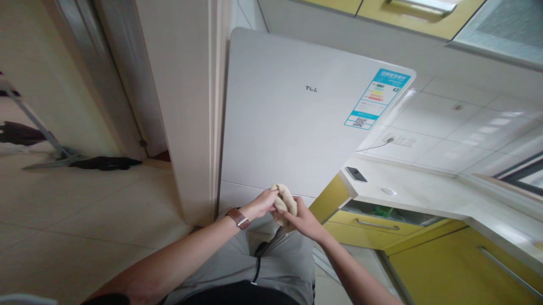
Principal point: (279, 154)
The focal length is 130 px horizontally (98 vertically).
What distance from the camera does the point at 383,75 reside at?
368 mm

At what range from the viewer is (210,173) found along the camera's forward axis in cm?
64.1

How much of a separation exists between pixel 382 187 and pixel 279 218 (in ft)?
2.299

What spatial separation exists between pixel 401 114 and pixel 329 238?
1.125m

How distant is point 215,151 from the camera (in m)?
0.566

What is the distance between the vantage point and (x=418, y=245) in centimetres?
100.2

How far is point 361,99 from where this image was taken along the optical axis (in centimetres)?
41.3

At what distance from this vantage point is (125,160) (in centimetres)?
155.7

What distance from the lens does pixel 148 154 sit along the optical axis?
1613mm

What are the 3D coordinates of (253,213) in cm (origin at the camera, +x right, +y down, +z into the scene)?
(-6.1, 18.4, 30.9)

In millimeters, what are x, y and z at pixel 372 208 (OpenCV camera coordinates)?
(618, 472, 875)

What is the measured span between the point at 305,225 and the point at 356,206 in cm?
72.3

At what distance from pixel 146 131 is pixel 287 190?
182.2 cm

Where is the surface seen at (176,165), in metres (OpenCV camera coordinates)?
(-0.488, 0.069, 0.617)

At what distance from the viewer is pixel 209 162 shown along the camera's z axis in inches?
23.43

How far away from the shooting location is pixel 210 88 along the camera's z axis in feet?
1.314

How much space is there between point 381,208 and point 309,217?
87.6 centimetres
